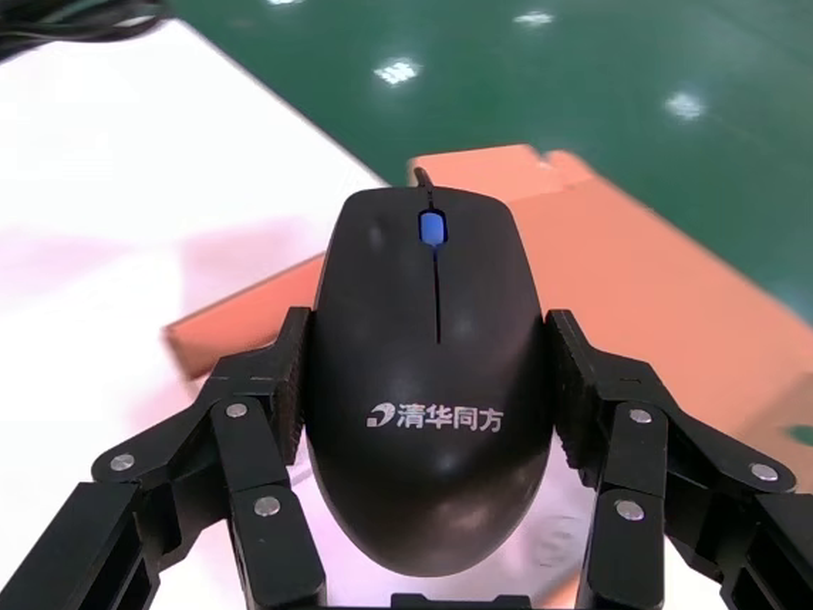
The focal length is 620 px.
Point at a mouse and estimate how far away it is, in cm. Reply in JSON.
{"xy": [428, 424], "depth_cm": 12.4}
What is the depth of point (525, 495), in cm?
13.5
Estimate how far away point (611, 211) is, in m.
0.48
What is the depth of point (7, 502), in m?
0.33
